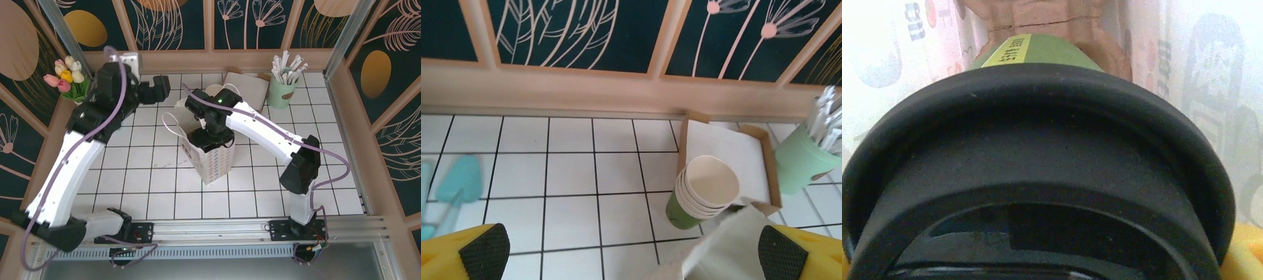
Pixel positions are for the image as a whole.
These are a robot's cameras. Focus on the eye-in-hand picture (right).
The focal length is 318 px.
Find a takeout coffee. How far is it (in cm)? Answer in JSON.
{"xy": [1033, 159], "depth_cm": 6.3}
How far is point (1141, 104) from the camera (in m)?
0.069
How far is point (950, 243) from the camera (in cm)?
7.1
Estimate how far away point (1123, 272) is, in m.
0.069
